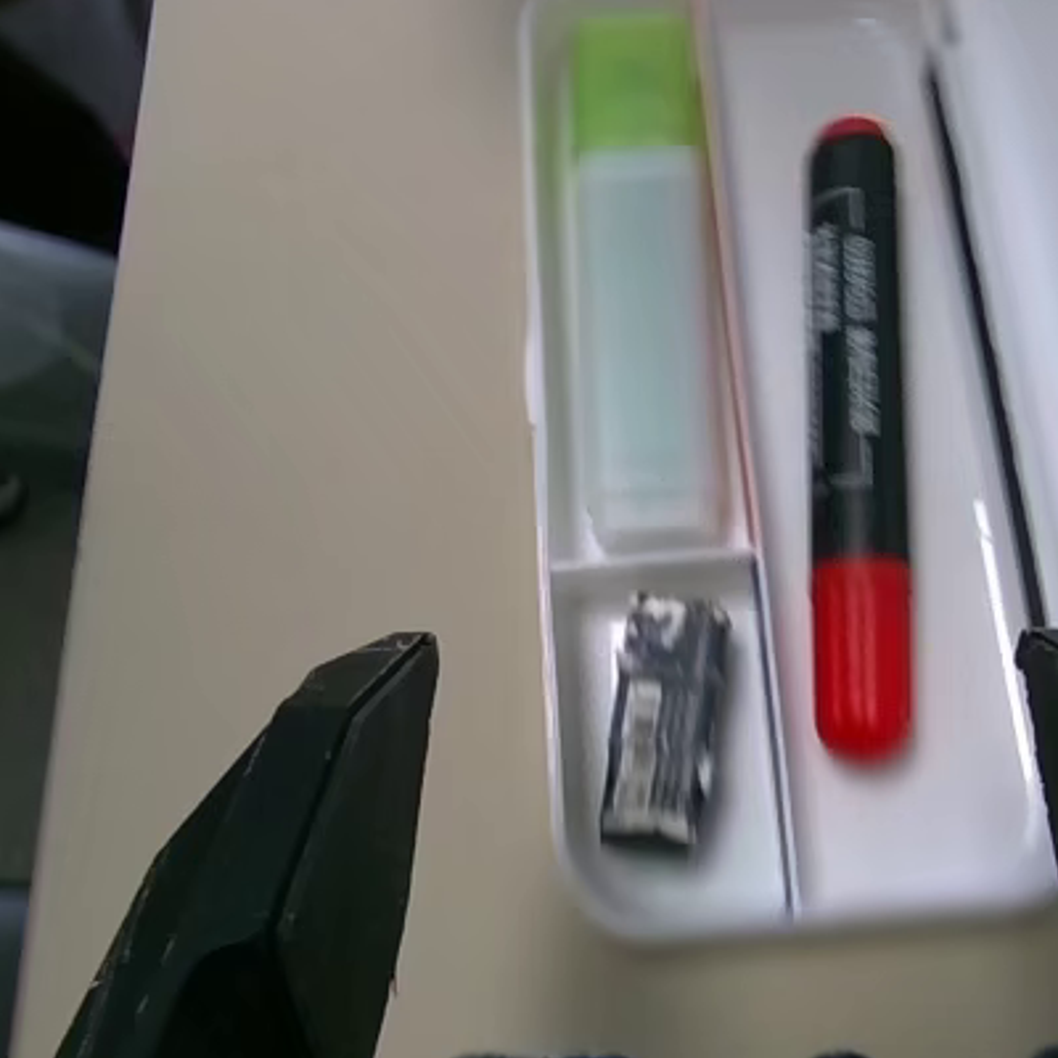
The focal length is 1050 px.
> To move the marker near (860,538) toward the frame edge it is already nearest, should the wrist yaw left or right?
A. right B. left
B
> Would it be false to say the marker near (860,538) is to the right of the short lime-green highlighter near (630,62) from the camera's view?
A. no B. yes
A
